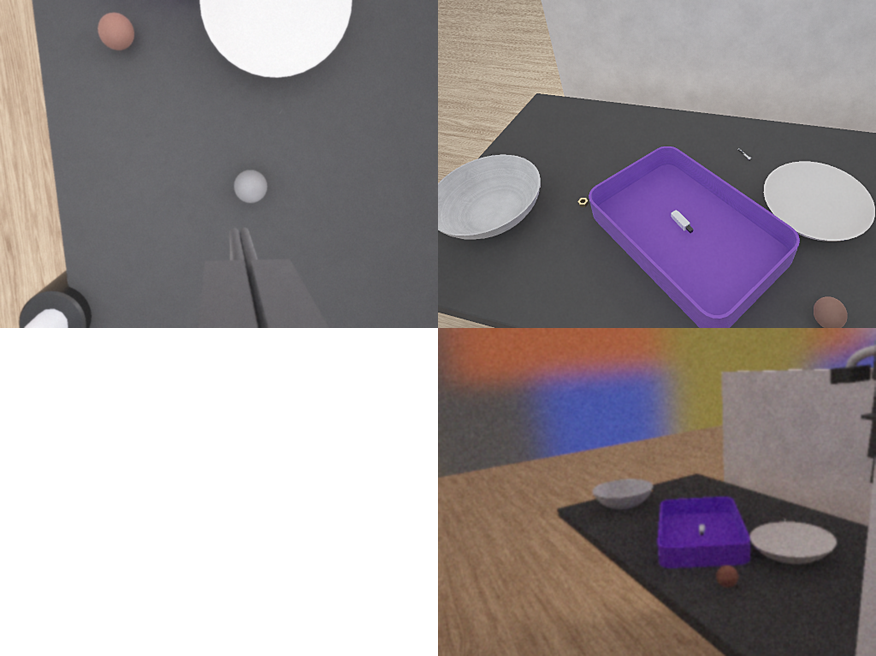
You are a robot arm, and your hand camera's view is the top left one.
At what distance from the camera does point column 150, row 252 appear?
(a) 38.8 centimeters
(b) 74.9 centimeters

a

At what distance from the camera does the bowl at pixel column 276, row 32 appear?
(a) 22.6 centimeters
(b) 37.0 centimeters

b

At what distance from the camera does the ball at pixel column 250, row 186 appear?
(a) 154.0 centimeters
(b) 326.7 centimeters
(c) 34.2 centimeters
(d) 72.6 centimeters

c

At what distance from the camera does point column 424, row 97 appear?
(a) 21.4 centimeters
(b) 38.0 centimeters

b

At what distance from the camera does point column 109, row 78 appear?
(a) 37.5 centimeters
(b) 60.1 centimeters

a

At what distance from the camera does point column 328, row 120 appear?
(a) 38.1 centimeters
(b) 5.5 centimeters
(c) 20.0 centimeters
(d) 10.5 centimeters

a

